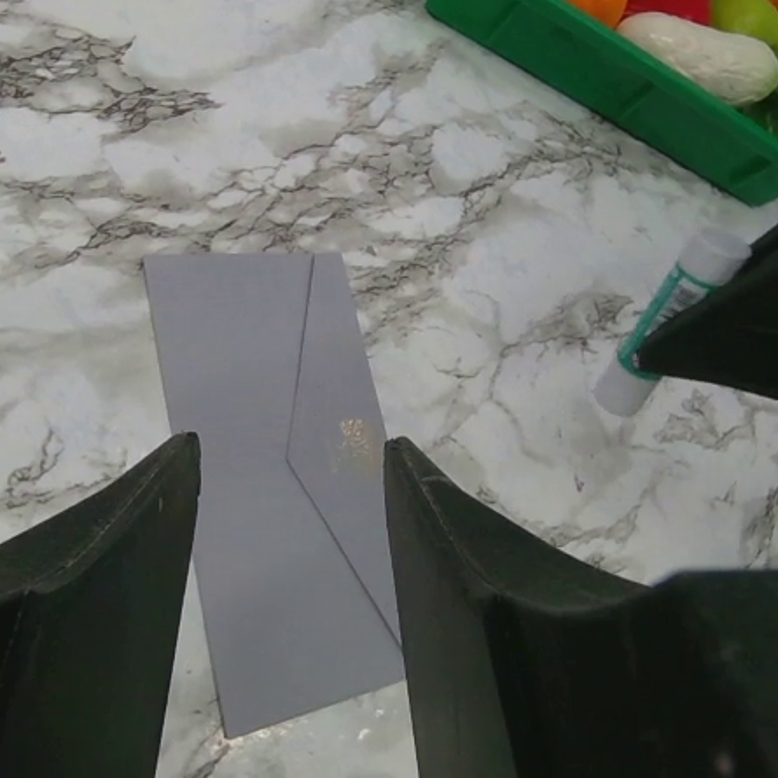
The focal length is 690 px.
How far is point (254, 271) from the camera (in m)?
0.36
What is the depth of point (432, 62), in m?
0.47
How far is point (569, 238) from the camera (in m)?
0.47
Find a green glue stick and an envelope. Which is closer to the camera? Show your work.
Green glue stick: at (712, 257), depth: about 23.6 cm
Envelope: at (257, 336), depth: about 34.4 cm
Depths: 23.6 < 34.4
Closer: green glue stick
